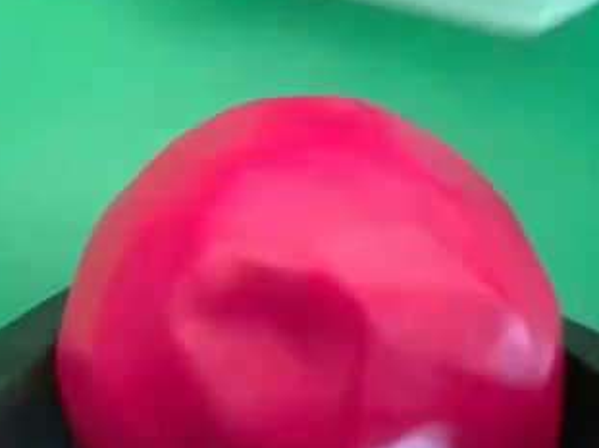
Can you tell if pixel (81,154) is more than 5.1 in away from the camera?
Yes.
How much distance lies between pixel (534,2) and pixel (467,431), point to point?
My estimate is 229 mm.
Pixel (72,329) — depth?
Its depth is about 74 mm.
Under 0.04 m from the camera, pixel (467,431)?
No.
